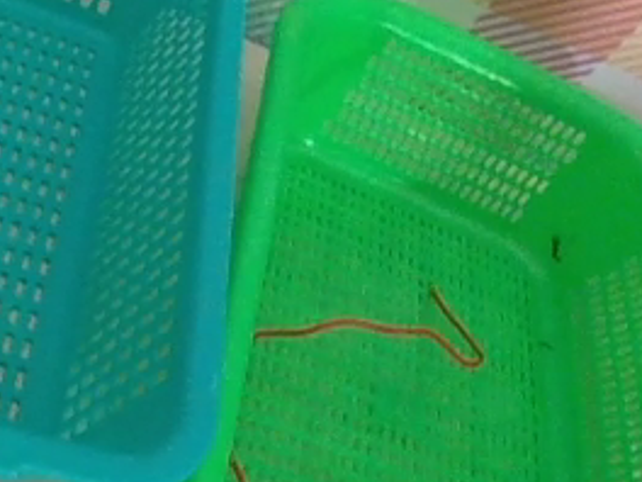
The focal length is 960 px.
**Report the depth value at the point at (317, 466). Reply in plain English.**
Close to 45.3 cm.

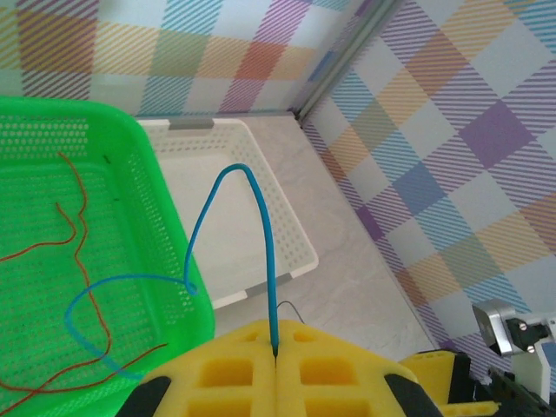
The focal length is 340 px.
**Report the depth value at the point at (208, 255). Reply in plain English.**
Close to 53.3 cm.

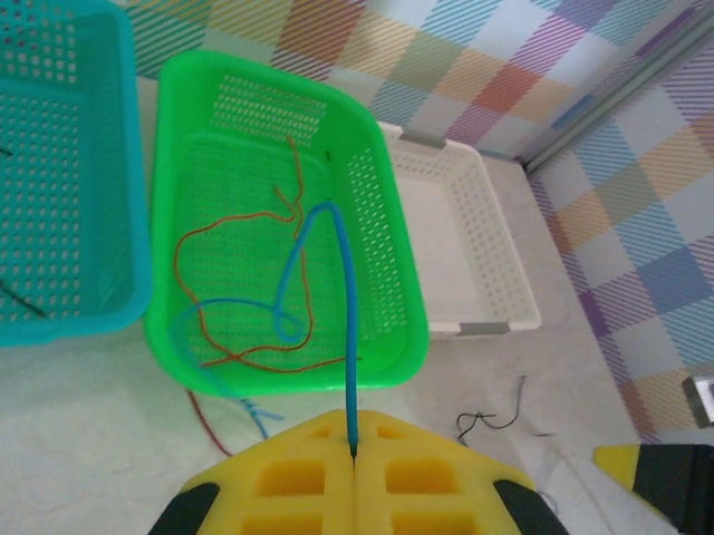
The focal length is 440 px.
**Report the depth value at the point at (695, 219). Reply in plain English.**
Close to 69.0 cm.

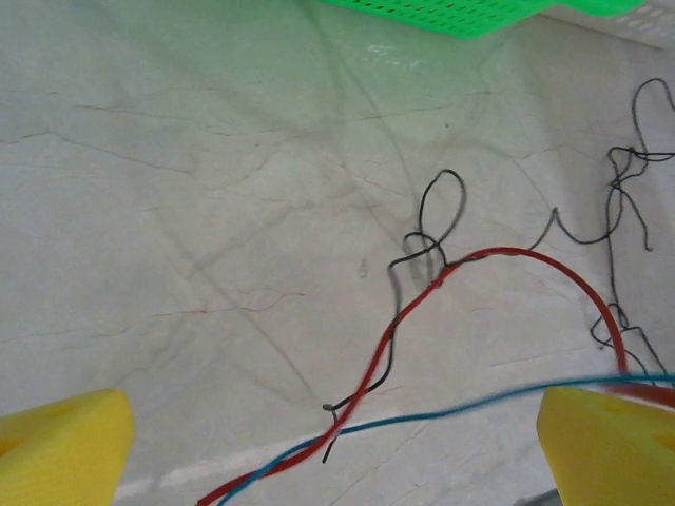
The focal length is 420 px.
**Report the depth value at the point at (180, 203). Reply in plain English.**
Close to 19.7 cm.

